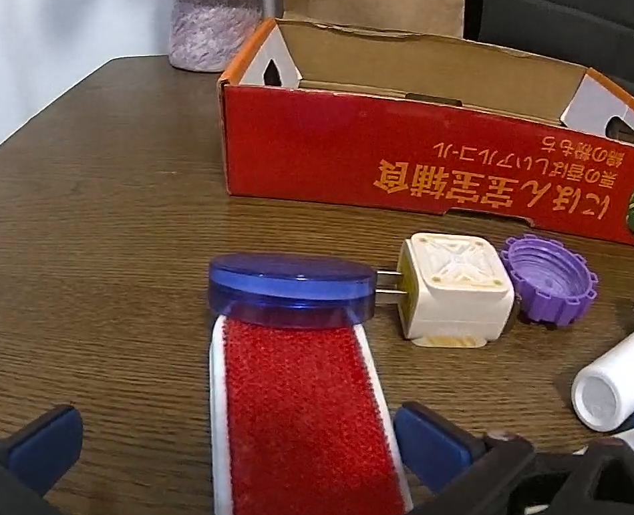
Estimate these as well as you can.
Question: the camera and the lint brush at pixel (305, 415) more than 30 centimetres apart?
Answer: No.

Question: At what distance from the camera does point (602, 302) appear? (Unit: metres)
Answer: 0.245

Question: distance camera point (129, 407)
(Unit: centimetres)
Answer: 17.1

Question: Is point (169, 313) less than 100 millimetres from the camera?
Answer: No.

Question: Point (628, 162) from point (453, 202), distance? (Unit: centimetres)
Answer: 11.9

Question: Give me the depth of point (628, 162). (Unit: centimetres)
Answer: 25.9

